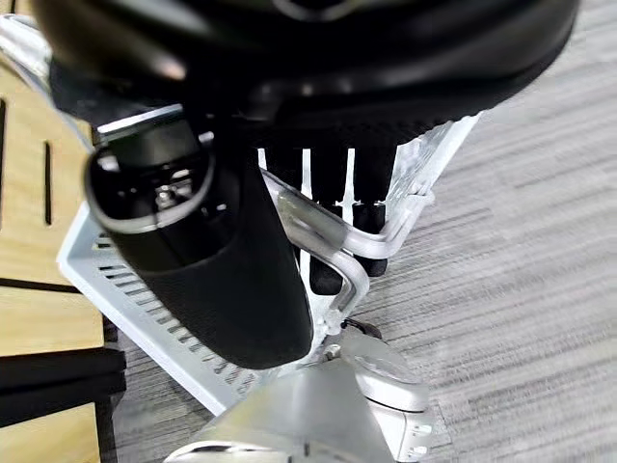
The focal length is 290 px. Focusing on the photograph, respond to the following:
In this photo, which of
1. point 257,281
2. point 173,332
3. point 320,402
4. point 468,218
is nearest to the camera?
point 257,281

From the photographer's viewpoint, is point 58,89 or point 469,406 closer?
point 58,89

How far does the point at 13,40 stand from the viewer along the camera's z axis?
169mm

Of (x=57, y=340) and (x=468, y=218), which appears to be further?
(x=468, y=218)

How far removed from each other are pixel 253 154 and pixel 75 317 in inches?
26.79

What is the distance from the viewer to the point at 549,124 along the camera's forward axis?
63.7cm

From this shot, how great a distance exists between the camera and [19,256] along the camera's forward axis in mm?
494

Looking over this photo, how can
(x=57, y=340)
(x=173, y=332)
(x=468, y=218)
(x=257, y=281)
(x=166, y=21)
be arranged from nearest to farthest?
(x=166, y=21) < (x=257, y=281) < (x=173, y=332) < (x=57, y=340) < (x=468, y=218)

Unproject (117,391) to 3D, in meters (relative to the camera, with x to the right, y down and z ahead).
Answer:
(-0.399, 0.318, 0.609)

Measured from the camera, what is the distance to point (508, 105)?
0.665 metres

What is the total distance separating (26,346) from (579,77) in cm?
121.1

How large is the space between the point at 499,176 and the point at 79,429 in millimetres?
954

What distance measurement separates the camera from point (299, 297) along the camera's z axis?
0.081 m

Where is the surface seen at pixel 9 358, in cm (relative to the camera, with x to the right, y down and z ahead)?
(-44.8, 17.9, 43.0)

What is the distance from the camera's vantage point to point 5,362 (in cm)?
42.3

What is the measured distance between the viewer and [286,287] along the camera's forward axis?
75 mm

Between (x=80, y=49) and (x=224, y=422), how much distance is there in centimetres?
10.5

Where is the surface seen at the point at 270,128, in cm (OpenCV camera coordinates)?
(-0.8, -2.3, 6.0)

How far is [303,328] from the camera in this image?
86 mm

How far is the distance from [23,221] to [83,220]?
14.71 inches

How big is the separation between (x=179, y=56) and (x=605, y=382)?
764 mm

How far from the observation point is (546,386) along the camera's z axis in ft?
1.693

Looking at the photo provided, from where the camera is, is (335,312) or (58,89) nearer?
(58,89)
